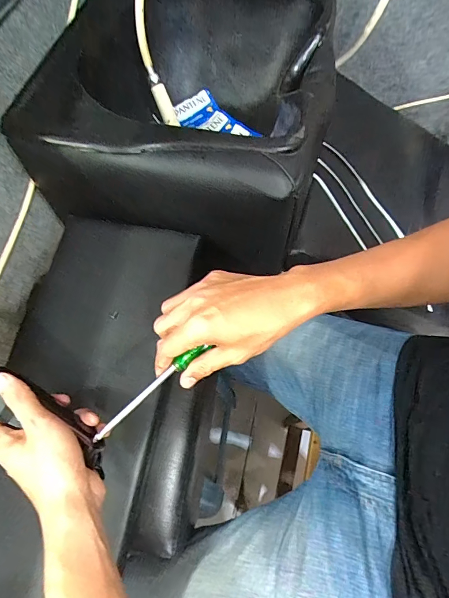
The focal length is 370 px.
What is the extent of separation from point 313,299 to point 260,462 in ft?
2.748

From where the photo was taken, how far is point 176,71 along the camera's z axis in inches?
28.10

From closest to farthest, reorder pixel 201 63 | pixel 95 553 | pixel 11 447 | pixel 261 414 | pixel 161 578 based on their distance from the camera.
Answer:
1. pixel 95 553
2. pixel 11 447
3. pixel 161 578
4. pixel 201 63
5. pixel 261 414

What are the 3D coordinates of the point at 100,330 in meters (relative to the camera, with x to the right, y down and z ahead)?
(-0.167, 0.042, 0.492)

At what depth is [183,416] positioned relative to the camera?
0.495 metres

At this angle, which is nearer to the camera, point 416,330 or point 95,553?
point 95,553

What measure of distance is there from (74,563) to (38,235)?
0.501m

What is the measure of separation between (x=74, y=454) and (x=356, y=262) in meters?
0.315

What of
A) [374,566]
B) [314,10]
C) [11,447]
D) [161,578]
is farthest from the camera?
[314,10]

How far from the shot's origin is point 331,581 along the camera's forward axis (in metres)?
0.411

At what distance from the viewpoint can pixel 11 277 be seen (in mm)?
571

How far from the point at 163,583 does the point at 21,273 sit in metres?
0.492

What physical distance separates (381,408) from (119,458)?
33.2 centimetres

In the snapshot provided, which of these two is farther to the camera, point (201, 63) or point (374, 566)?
point (201, 63)

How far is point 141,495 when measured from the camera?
45.9 cm

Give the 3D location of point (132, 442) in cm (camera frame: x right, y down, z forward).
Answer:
(-11.3, 17.6, 44.9)

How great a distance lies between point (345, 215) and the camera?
0.626 metres

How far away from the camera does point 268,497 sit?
0.985 m

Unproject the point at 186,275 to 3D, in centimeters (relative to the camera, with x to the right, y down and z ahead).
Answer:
(-5.3, -3.2, 50.2)

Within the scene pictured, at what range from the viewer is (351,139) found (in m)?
0.677

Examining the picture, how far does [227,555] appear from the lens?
47.0 centimetres

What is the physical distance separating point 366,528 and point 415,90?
2.992 ft

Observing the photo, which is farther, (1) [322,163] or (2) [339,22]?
(2) [339,22]
